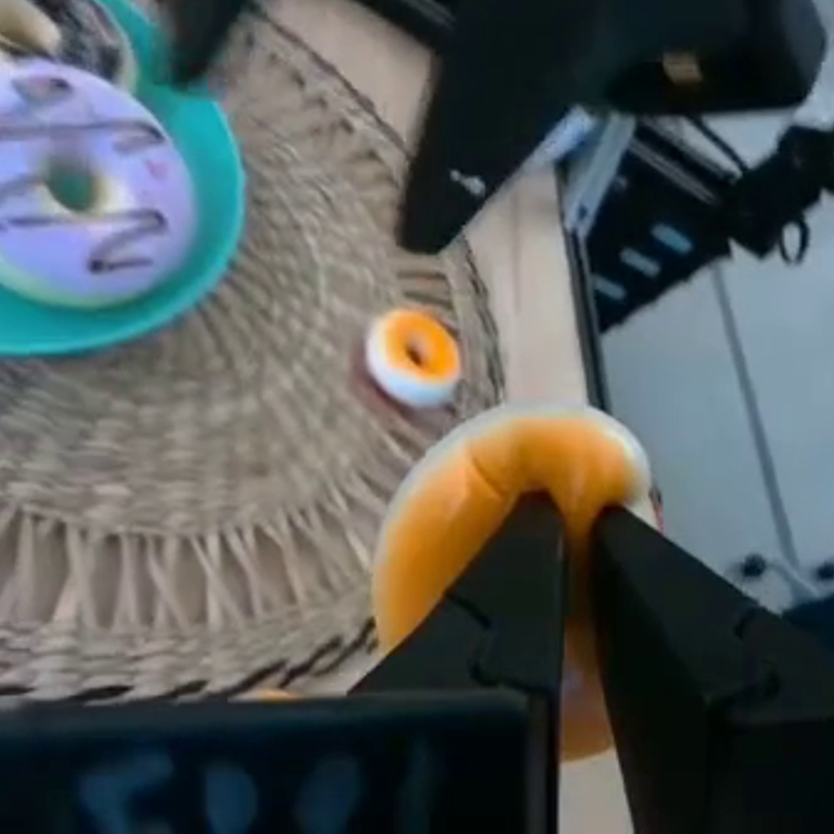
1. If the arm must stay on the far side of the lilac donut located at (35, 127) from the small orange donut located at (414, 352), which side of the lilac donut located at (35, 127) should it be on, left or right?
Left.
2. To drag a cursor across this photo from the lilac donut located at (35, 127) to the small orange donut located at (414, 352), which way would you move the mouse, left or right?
Right.
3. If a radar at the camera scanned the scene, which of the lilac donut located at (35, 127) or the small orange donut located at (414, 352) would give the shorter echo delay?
The lilac donut.
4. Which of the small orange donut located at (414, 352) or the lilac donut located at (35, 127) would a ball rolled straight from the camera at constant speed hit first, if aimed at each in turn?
The lilac donut.
